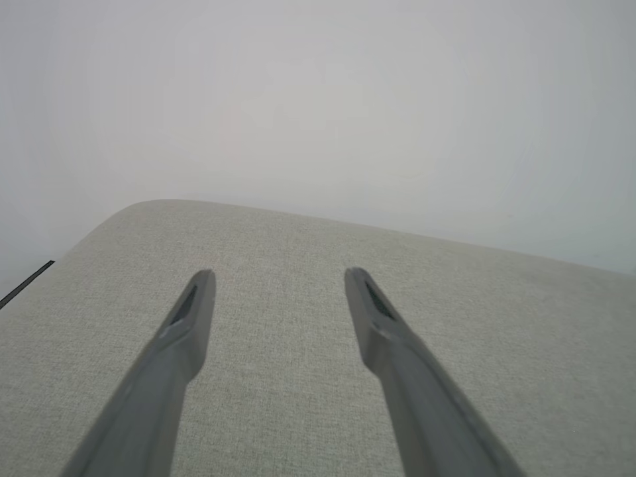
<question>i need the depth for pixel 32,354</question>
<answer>Measured from the camera, pixel 32,354 is 8.4 in away.</answer>
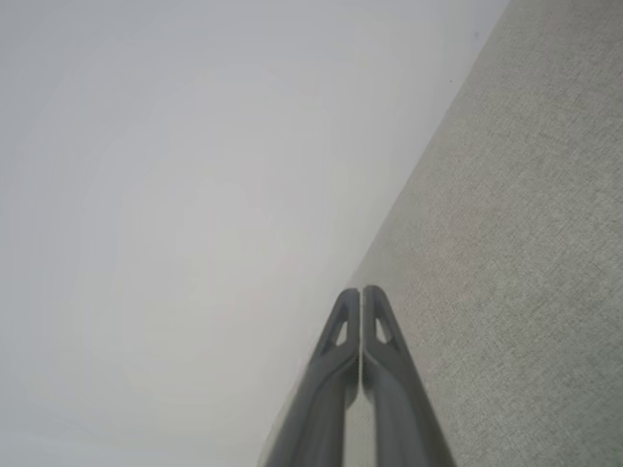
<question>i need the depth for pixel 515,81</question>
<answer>Measured from the camera, pixel 515,81 is 9.4 in away.</answer>
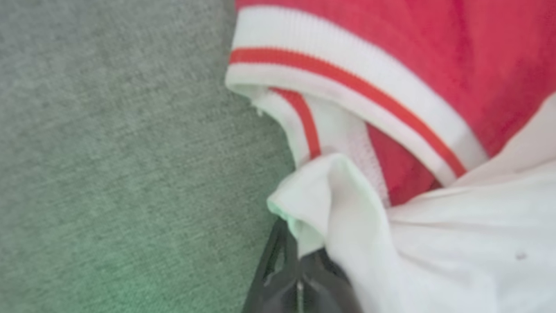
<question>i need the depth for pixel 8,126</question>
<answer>Measured from the camera, pixel 8,126 is 3.7 in away.</answer>
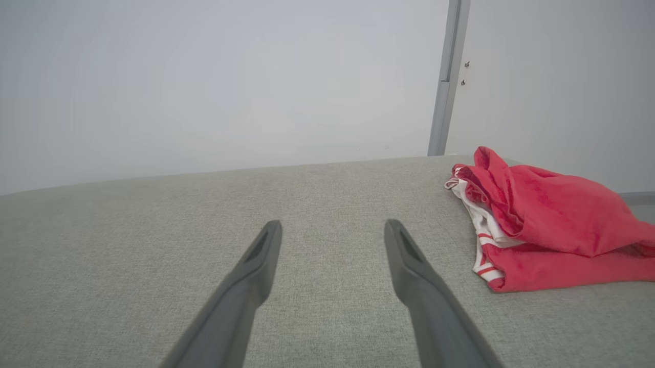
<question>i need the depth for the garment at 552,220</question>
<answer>Measured from the camera, the garment at 552,220 is 8.8 in away.</answer>
